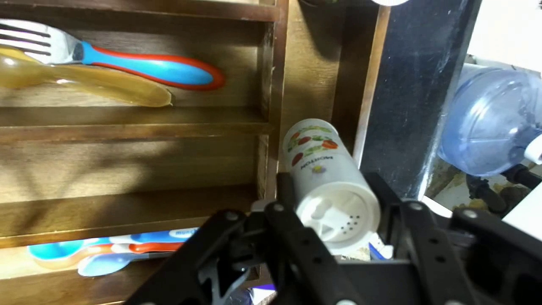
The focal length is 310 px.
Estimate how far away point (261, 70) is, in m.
0.22
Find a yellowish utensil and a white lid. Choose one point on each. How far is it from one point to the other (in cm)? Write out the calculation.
Yellowish utensil: pixel (111, 84), depth ≈ 20.2 cm
White lid: pixel (337, 209), depth ≈ 14.3 cm
Offset in the image plane ≈ 15.2 cm
Depth offset = 20.2 − 14.3 = 5.9 cm
Distance = √(offset in the image plane² + depth offset²) = √(15.2² + 5.9²) = 16.3 cm
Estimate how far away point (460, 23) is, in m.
0.26
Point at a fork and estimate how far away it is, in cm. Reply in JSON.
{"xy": [44, 41], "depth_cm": 18.7}
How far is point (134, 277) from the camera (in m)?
0.26
